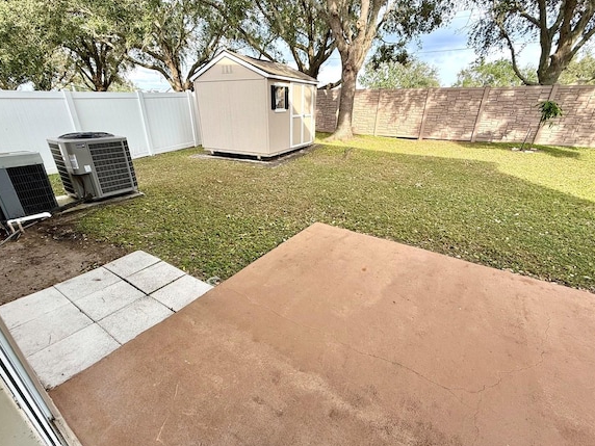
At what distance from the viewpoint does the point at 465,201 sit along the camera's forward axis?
4.48m

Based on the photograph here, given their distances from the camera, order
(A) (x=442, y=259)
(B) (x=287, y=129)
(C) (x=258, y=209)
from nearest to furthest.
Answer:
(A) (x=442, y=259)
(C) (x=258, y=209)
(B) (x=287, y=129)

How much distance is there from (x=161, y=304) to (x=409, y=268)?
2.14 m

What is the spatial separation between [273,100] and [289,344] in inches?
246

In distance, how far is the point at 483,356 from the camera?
1729 millimetres

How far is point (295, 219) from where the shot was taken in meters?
3.77

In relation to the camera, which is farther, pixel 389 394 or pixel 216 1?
pixel 216 1

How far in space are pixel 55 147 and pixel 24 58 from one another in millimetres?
10096

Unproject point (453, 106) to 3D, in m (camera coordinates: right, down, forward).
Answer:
(5.56, -4.15, 10.27)

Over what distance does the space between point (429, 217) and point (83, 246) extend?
13.6 feet

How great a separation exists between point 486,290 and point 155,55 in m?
14.7

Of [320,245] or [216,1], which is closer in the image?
[320,245]

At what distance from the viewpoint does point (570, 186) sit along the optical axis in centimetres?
529

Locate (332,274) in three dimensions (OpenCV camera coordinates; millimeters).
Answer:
(309, 468, 2529)

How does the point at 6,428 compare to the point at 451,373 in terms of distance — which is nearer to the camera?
the point at 6,428

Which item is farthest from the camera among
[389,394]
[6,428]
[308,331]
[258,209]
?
[258,209]

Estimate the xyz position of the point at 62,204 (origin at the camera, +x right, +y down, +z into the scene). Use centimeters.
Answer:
(-311, -24, 373)

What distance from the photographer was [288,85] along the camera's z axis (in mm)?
7424

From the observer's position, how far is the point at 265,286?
2337 mm

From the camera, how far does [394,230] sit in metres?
3.50

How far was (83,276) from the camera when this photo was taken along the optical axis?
97.2 inches

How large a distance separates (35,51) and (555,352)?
14882mm

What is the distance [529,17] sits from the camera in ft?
35.0
